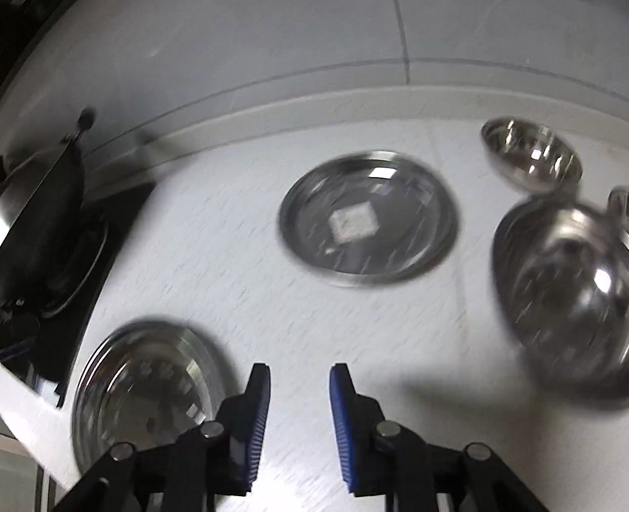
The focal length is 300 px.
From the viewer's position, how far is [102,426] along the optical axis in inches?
8.43

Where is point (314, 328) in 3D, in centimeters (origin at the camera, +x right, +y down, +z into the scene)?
(0.0, 5.8, 24.0)

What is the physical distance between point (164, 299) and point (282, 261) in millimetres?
139

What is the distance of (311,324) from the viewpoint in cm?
24.2

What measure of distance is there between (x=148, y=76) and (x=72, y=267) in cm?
33.4

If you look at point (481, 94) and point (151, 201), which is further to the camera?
point (151, 201)

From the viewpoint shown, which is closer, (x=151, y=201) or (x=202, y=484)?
(x=202, y=484)

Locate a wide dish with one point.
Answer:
(581, 301)

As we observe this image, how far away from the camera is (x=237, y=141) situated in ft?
1.522

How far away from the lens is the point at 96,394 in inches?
8.71

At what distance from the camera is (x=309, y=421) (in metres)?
0.195

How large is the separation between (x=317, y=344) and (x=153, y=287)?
0.210m

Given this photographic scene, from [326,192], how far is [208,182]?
187 millimetres

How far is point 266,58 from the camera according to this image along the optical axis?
362mm

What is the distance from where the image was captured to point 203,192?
1.313ft

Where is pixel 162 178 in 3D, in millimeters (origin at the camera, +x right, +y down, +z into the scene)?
(-258, -140, 469)

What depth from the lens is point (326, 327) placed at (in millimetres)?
237

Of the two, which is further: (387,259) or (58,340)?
(58,340)
